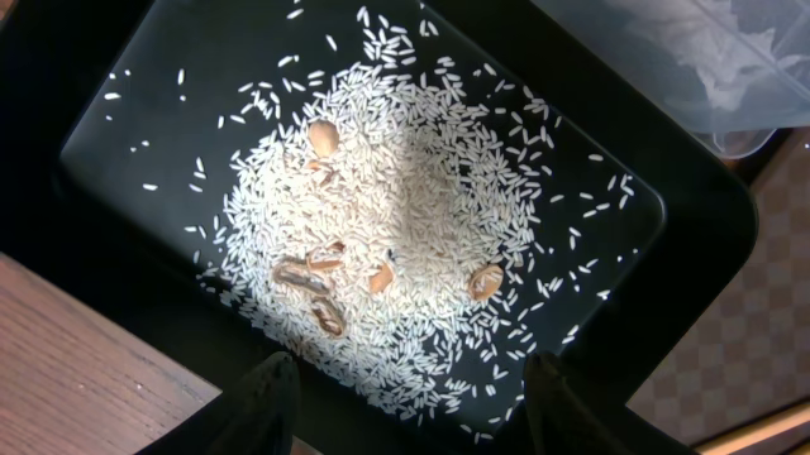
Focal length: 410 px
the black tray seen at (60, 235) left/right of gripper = Left
